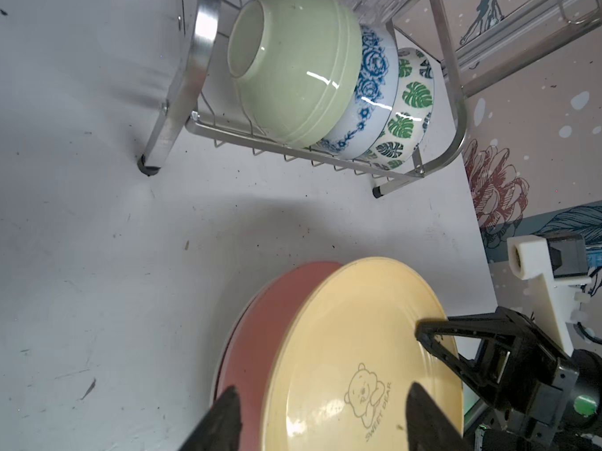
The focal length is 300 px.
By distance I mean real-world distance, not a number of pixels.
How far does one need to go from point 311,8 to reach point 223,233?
0.601 ft

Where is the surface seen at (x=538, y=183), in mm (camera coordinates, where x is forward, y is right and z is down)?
(647, 546, -90)

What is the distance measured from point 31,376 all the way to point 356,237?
32.4 cm

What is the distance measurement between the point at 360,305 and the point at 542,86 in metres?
0.731

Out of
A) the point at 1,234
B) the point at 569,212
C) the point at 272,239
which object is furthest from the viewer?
the point at 569,212

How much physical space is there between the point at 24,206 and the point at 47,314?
66mm

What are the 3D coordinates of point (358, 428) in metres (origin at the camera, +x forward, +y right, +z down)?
(0.223, 0.044, 0.143)

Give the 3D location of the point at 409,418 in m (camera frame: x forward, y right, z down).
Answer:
(0.089, 0.033, 0.055)

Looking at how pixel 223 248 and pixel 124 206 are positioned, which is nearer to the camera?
pixel 124 206

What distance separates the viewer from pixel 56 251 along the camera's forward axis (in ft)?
0.687

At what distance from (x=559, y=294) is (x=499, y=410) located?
10.1 cm

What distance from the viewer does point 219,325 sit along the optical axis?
0.263 metres

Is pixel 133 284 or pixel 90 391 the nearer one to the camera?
pixel 90 391

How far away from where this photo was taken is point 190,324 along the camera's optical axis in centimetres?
24.9

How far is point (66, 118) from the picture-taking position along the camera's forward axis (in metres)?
0.230

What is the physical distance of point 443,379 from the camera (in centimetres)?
27.6

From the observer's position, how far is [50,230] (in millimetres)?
210

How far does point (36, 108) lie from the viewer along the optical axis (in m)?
0.220

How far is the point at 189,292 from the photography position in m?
0.254

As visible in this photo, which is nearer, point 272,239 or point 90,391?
point 90,391

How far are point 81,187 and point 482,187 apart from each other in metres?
0.819

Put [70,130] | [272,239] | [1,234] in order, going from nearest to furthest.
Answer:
[1,234] < [70,130] < [272,239]

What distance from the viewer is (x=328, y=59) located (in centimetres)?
20.5
